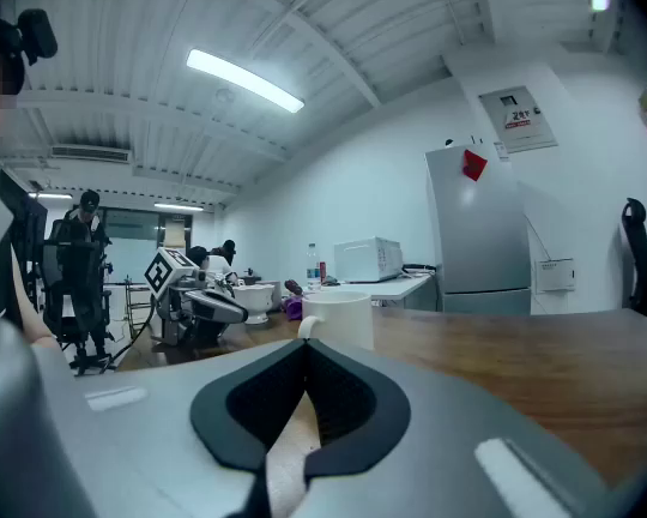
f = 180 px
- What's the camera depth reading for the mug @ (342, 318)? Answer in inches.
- About 6.5 inches.
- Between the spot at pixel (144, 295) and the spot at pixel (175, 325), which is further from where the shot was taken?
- The farther one is the spot at pixel (144, 295).
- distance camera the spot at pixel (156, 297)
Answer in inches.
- It's roughly 8.2 inches from the lens.
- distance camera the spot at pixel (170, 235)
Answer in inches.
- About 139.1 inches from the camera.
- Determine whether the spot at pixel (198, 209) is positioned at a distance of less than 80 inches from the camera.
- No.
